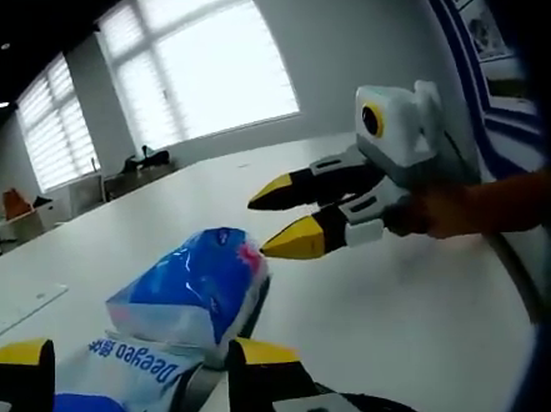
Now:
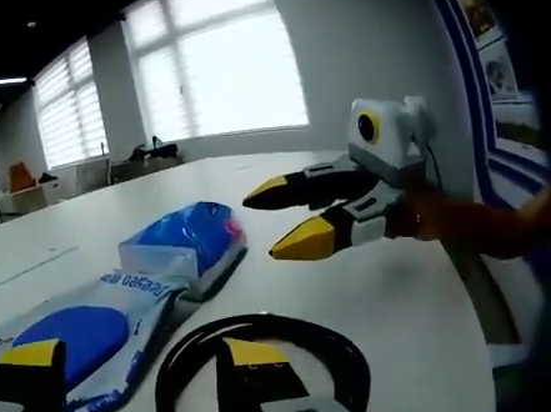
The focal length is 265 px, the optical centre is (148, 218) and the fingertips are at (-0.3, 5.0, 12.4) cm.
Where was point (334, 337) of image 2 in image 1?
[389, 407]
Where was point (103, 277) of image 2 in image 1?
[92, 345]
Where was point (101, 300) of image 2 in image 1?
[92, 383]
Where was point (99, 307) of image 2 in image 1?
[89, 396]
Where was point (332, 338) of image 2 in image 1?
[388, 409]
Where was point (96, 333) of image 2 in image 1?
out of view
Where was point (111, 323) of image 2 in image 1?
out of view
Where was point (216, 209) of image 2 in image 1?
[227, 235]
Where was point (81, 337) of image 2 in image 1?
out of view
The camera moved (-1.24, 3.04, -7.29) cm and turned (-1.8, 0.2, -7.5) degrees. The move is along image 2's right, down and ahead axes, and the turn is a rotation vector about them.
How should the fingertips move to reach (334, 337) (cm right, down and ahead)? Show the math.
In image 1: (389, 407)
Lens distortion: too large to triangulate
Estimated depth: about 13.1 cm
Right of the camera: about 12.5 cm
Down from the camera: about 8.0 cm
Offset = (right, down, depth) - fingertips = (12.5, 8.0, 13.1) - (-0.3, 5.0, 12.4) = (12.8, 3.0, 0.7) cm
Is that point where the fingertips would close? no
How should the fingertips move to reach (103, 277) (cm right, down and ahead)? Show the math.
In image 1: (92, 345)
Lens distortion: too large to triangulate
Estimated depth: about 28.1 cm
Right of the camera: about -4.9 cm
Down from the camera: about 6.5 cm
Offset = (right, down, depth) - fingertips = (-4.9, 6.5, 28.1) - (-0.3, 5.0, 12.4) = (-4.6, 1.5, 15.7) cm
Is that point where the fingertips would close? no
